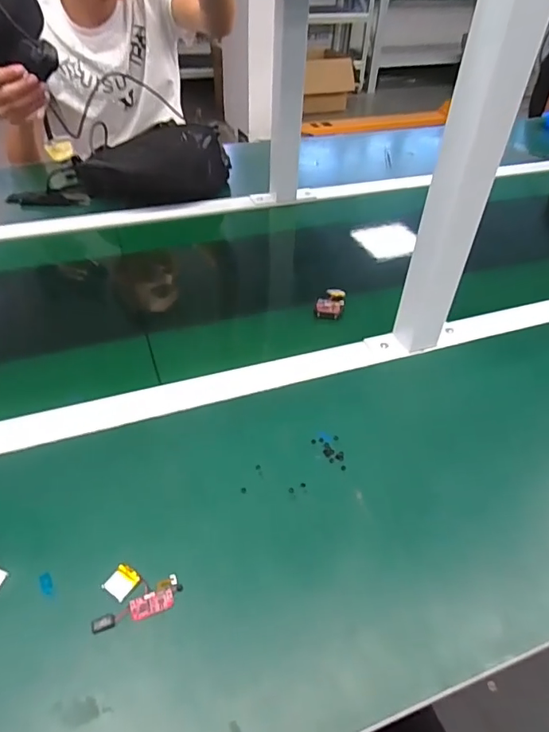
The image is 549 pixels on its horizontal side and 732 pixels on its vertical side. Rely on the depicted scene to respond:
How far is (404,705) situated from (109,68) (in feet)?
3.815

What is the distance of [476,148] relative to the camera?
0.401m

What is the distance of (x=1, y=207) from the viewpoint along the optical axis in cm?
80.9

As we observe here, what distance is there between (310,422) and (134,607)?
22.6cm

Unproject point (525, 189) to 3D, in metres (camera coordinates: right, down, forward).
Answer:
(0.867, -0.609, 1.638)

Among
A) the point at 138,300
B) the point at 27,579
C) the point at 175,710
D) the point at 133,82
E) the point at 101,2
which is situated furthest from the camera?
the point at 138,300

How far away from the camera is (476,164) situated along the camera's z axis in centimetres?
41.0

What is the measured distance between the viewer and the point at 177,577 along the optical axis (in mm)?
360

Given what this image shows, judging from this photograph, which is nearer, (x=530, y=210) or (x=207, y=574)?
(x=207, y=574)

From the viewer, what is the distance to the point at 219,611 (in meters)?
0.344

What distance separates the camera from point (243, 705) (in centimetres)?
30.5

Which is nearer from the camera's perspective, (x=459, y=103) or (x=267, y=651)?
(x=267, y=651)

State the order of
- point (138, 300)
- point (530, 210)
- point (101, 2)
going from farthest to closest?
point (530, 210) → point (138, 300) → point (101, 2)

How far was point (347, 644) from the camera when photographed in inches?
13.25

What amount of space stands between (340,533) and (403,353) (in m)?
0.246

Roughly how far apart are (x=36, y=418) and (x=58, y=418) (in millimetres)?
22

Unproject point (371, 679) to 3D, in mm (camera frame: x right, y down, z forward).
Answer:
(65, 211, 320)

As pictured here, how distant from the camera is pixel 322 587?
1.189 feet

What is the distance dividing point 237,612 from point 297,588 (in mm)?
48

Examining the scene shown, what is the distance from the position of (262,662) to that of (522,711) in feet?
2.750

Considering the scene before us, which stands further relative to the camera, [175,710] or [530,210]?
[530,210]

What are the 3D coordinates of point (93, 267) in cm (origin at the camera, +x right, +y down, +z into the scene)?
(-38.2, -20.7, 100.1)

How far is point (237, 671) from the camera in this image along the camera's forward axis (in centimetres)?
31.9
